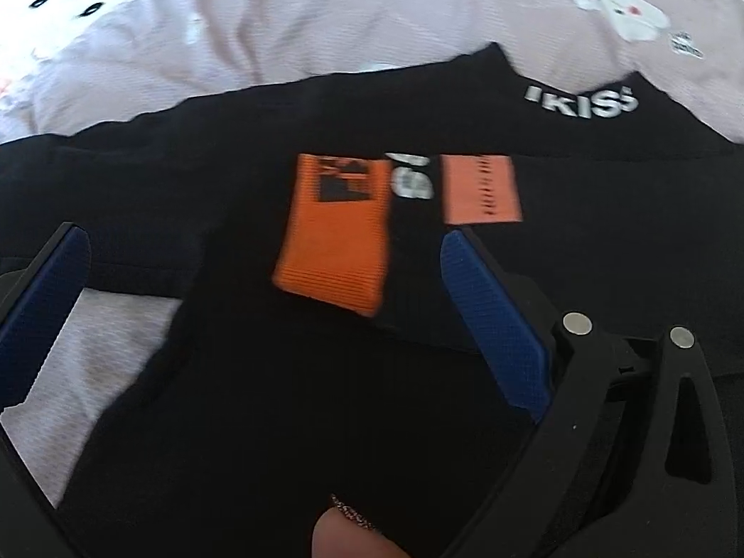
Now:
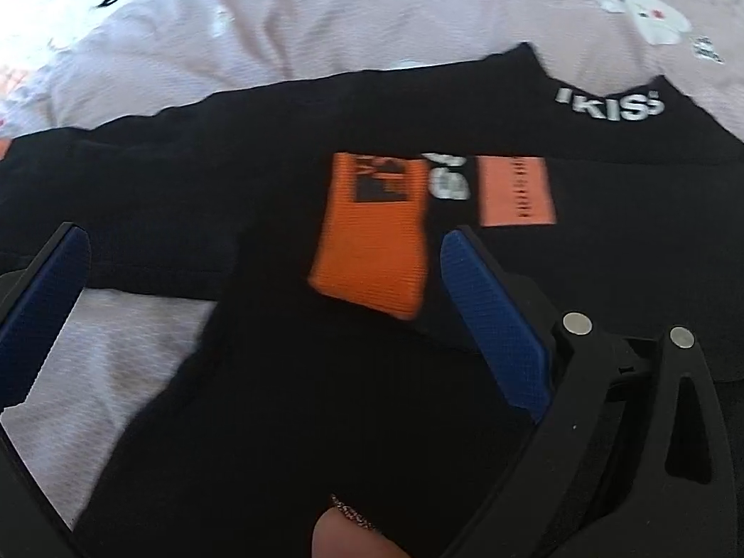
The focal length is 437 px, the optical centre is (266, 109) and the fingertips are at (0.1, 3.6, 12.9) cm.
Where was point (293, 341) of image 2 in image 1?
[259, 338]
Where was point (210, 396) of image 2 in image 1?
[177, 390]
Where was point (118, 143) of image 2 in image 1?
[95, 149]
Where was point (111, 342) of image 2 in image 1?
[85, 338]
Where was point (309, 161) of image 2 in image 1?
[277, 163]
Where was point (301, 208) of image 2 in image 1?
[267, 209]
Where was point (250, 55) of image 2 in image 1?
[222, 61]
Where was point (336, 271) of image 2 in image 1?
[300, 269]
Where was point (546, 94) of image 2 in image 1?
[515, 93]
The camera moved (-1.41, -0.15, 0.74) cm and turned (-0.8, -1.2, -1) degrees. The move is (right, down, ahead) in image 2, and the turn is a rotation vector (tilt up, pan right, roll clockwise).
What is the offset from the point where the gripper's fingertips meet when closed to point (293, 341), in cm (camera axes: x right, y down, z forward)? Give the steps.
Match in image 1: (259, 338)
Lens distortion: too large to triangulate
Estimated depth: about 17.6 cm
Right of the camera: about 1.2 cm
Down from the camera: about 10.4 cm
Offset = (right, down, depth) - fingertips = (1.2, 10.4, 17.6) - (0.1, 3.6, 12.9) = (1.1, 6.8, 4.7) cm
Between the fingers? no
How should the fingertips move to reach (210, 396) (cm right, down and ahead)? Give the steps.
Match in image 1: (177, 390)
Lens distortion: too large to triangulate
Estimated depth: about 16.0 cm
Right of the camera: about -2.4 cm
Down from the camera: about 12.6 cm
Offset = (right, down, depth) - fingertips = (-2.4, 12.6, 16.0) - (0.1, 3.6, 12.9) = (-2.5, 9.0, 3.1) cm
Between the fingers? no
